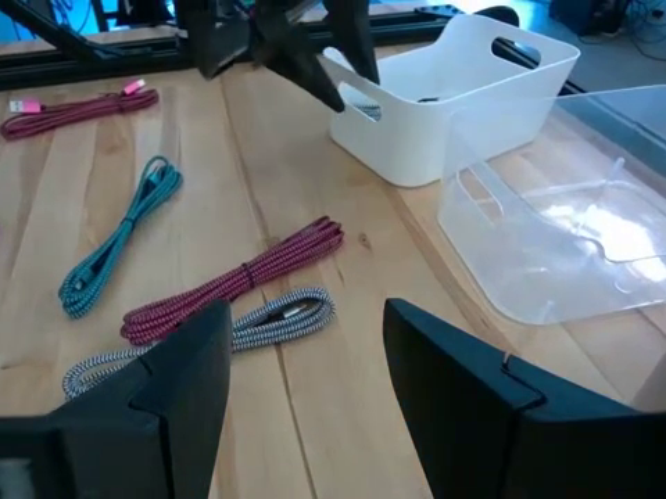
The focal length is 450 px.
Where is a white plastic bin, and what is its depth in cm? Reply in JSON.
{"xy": [451, 71], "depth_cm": 49.2}
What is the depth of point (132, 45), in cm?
59.4
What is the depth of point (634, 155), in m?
0.39
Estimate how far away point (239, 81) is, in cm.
55.0
